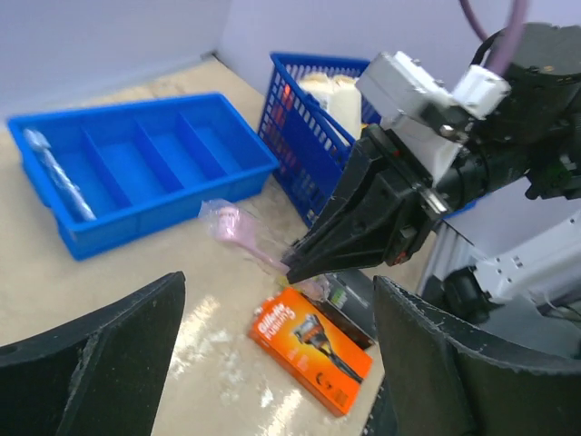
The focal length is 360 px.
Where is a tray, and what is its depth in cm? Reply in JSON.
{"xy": [143, 161], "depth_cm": 60.6}
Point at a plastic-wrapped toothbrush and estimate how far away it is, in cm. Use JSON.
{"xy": [39, 144], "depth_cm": 46.9}
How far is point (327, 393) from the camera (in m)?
0.487
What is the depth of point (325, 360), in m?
0.516
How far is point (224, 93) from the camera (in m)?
0.828
